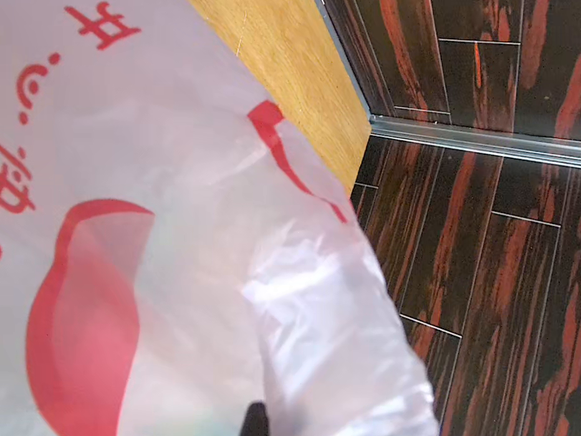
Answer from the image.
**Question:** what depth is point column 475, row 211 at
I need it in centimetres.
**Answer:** about 81.8cm

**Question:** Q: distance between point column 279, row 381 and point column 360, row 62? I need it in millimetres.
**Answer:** about 719mm

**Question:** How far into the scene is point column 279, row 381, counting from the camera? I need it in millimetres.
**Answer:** about 107mm

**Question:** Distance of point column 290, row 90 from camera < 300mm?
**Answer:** nope

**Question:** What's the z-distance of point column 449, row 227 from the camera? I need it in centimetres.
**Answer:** about 82.5cm

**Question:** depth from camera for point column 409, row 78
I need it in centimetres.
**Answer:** about 74.2cm

